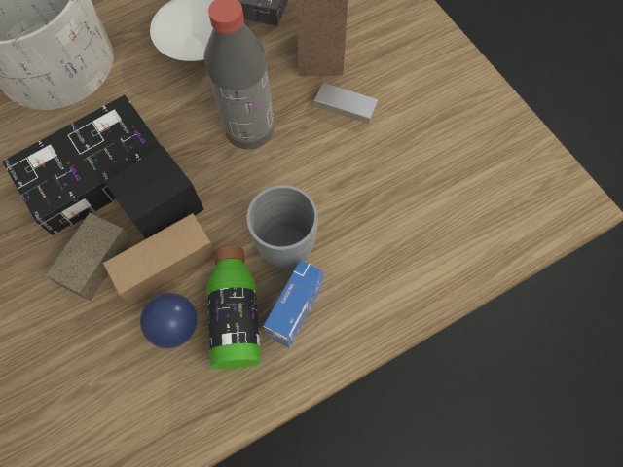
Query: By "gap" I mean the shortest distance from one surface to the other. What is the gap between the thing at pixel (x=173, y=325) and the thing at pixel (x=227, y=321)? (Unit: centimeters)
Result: 1.1
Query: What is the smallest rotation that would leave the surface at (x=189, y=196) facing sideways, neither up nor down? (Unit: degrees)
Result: 0
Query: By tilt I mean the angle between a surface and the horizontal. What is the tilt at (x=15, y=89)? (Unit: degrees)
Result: 89
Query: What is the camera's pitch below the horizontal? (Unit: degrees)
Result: 67
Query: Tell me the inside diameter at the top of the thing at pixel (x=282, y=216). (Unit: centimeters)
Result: 6.1
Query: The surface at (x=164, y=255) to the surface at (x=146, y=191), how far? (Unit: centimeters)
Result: 6.7
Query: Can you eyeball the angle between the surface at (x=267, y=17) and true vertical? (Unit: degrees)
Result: 0
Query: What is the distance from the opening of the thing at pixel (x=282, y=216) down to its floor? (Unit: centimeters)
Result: 8.0
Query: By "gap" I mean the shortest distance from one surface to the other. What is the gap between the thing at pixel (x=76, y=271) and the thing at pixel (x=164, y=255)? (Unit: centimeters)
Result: 0.5
